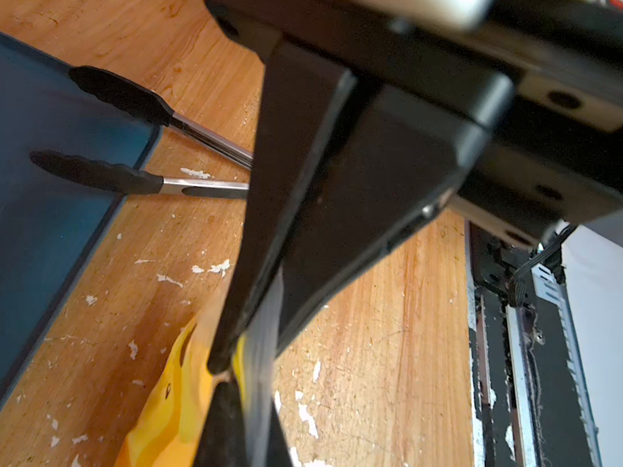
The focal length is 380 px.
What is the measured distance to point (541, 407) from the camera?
1.303 ft

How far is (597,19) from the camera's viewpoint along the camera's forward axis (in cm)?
7.5

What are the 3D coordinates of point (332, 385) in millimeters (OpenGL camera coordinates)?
(12, -106, -312)

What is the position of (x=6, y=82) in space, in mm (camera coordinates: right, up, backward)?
(-272, 125, -288)

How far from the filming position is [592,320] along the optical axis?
1.616ft

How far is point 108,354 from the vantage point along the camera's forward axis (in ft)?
0.802

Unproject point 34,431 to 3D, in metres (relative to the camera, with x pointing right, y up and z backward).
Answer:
(-0.160, -0.107, -0.210)

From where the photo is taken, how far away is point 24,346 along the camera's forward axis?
220 millimetres

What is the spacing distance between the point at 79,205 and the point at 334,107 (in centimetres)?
26.5

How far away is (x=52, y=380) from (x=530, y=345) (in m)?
0.422

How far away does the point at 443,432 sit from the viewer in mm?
339

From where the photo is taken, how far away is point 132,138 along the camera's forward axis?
32.1 centimetres

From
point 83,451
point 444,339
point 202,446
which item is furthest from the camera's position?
point 444,339

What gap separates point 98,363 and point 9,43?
0.960 ft

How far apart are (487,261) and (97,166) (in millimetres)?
402

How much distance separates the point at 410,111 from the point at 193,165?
0.967 ft

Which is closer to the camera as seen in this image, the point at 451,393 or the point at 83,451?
the point at 83,451

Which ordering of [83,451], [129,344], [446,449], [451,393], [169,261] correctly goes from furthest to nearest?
[451,393] → [446,449] → [169,261] → [129,344] → [83,451]

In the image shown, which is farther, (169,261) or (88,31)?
(88,31)

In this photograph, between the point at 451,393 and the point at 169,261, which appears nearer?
the point at 169,261

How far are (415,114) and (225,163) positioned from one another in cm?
30.1

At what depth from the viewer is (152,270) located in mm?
282

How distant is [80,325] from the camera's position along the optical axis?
24.3 cm
